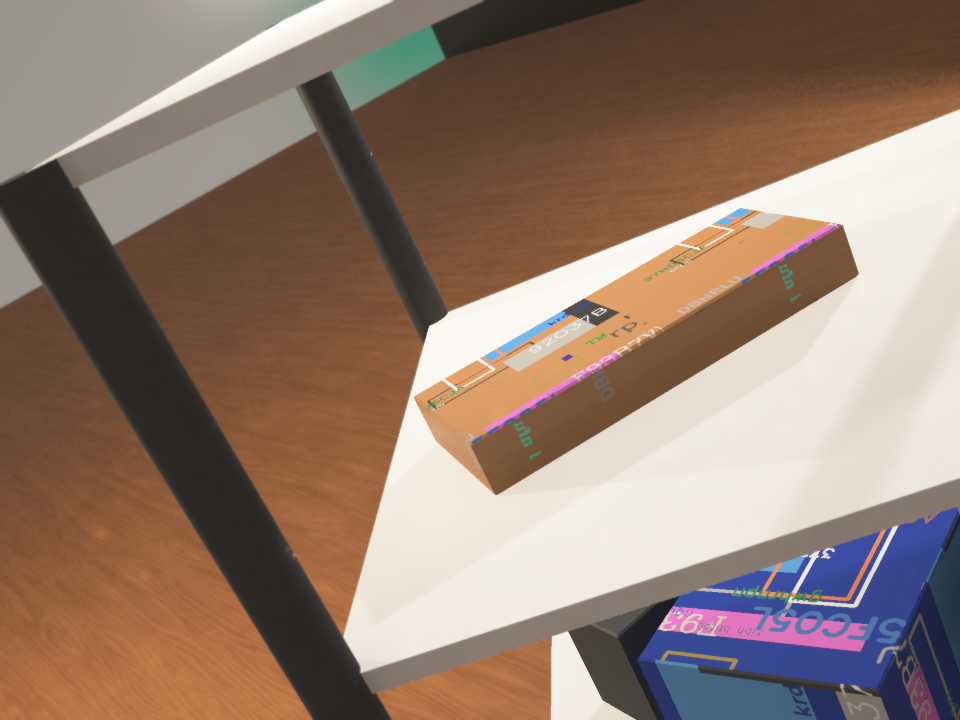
The camera sees point (693, 517) at a depth of 11.9 inches.
The box at (632, 342) appears at a camera distance of 14.4 inches.
Point (111, 295) has a depth from the camera of 10.1 inches.
A string stretched from point (472, 627) to the box at (632, 342) would measure 4.5 inches.
The range offset of point (804, 161) beyond point (472, 627) is 66.7 inches.
